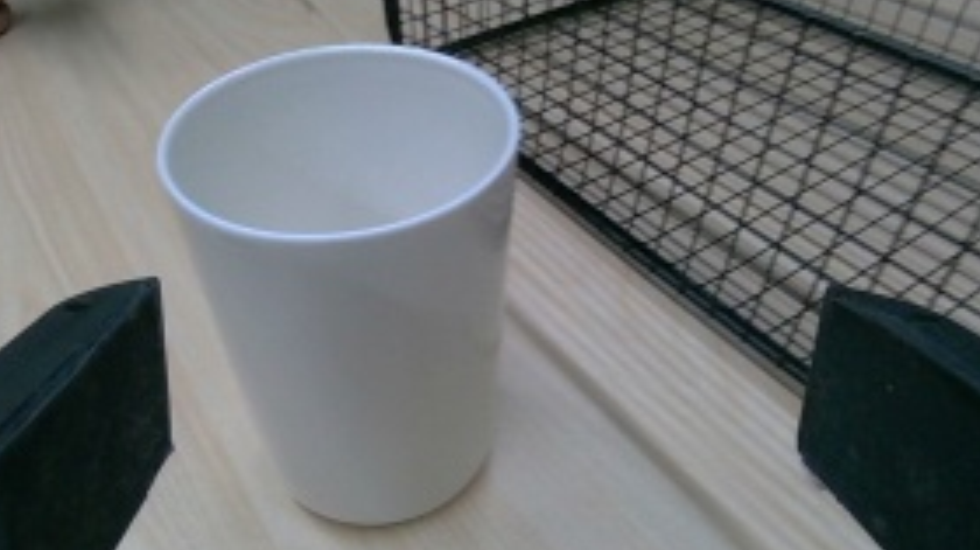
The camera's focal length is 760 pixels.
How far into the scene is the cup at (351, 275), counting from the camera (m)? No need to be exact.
about 0.13 metres
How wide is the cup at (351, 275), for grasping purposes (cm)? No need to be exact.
about 6 centimetres
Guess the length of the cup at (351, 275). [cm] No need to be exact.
about 12 centimetres
